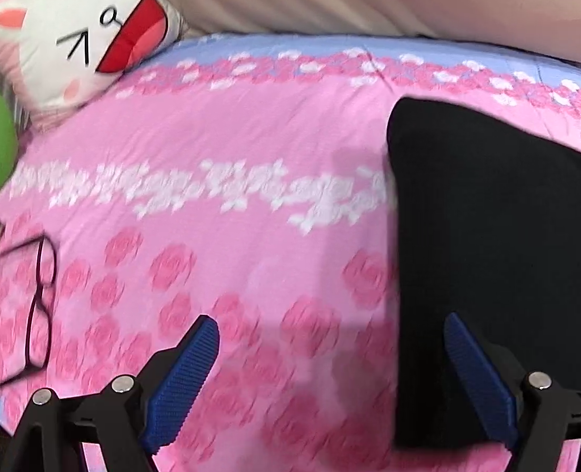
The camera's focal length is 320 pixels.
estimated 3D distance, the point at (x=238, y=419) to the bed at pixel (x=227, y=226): 13.5cm
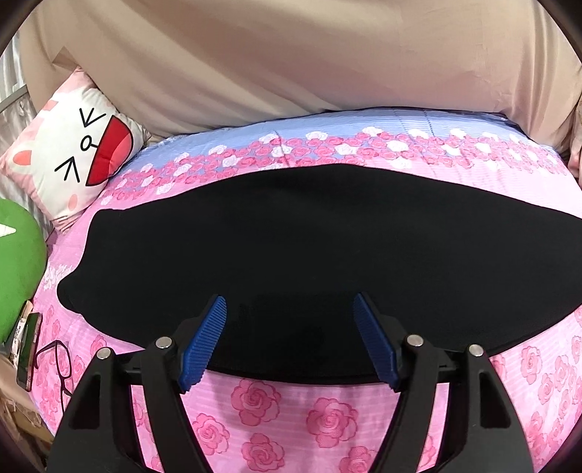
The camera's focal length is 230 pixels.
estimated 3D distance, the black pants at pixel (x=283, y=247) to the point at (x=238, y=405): 13.4cm
